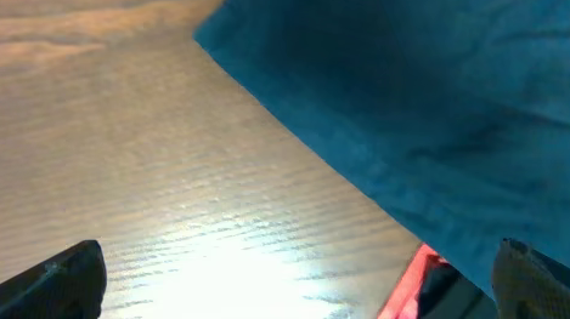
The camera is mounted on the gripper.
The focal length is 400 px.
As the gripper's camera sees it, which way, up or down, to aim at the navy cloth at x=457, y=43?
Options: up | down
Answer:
up
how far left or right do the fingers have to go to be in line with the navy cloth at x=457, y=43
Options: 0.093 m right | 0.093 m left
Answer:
0.093 m right
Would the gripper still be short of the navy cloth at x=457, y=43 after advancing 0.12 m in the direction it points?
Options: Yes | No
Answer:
Yes
